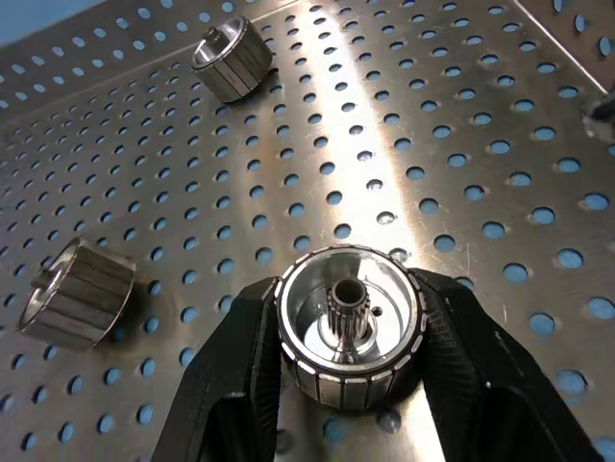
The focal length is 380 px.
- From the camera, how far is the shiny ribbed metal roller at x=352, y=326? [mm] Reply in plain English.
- About 91 mm from the camera.
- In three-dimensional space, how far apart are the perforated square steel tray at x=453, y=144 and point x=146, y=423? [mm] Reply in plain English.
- My estimate is 146 mm.
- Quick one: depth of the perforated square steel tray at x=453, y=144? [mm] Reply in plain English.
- About 144 mm from the camera.
